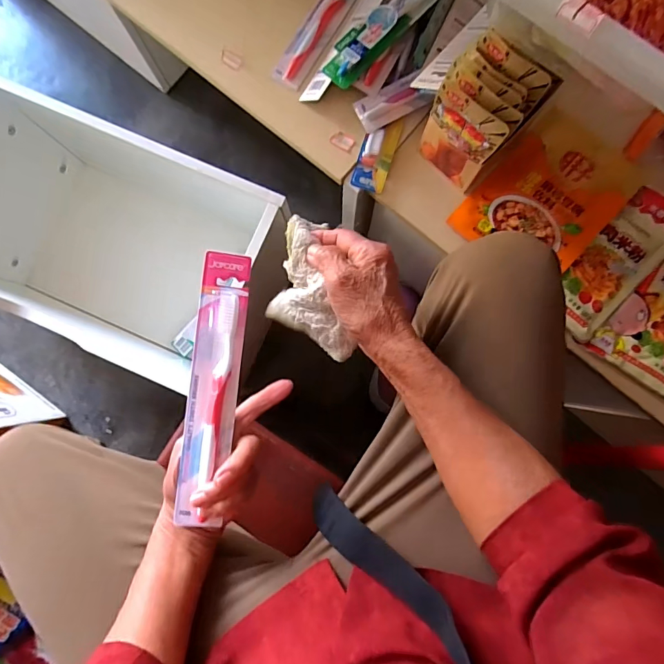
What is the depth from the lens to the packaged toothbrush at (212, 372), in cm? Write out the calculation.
Edges: (230, 254), (197, 526)
True span across the line of sight ≈ 23.9 cm
Span in pixels = √((230 - 197)² + (526 - 254)²) = 274 px
Focal length ≈ 430 px
Depth = focal length · true span / span in pixels = 430 · 23.9 / 274 = 37.5 cm
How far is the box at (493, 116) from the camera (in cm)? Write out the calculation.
Edges: (523, 53), (429, 161)
True span across the line of sight ≈ 15.4 cm
Span in pixels = √((523 - 429)² + (161 - 53)²) = 143 px
Depth = focal length · true span / span in pixels = 430 · 15.4 / 143 = 46.3 cm
